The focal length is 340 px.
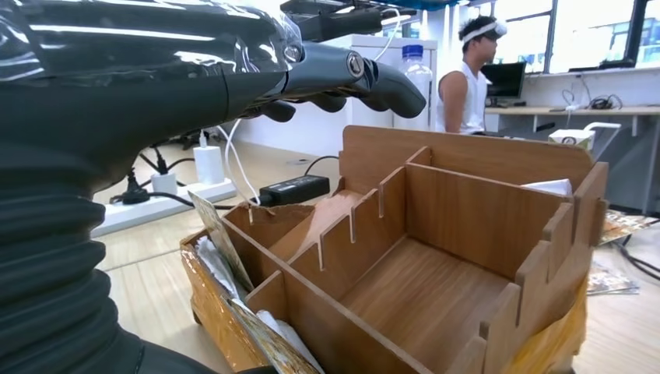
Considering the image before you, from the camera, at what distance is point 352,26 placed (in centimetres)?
52.1

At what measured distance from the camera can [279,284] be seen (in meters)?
0.172

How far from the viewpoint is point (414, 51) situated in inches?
18.62

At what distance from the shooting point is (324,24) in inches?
19.62

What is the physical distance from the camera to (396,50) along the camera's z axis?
493 mm
